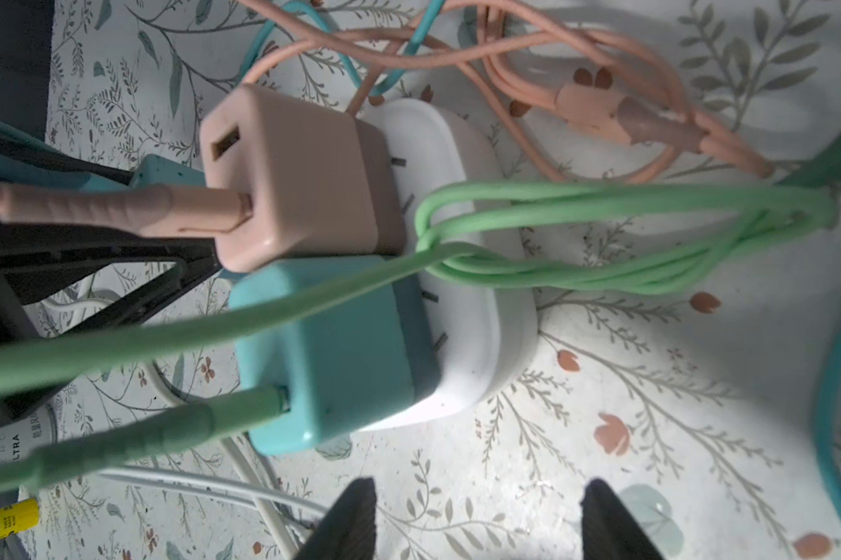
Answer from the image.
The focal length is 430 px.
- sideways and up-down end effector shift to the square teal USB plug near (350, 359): Left by 29 millimeters, up by 22 millimeters.
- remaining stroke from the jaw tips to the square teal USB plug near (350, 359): 19 millimeters.
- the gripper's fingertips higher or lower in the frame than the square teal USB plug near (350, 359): Lower.
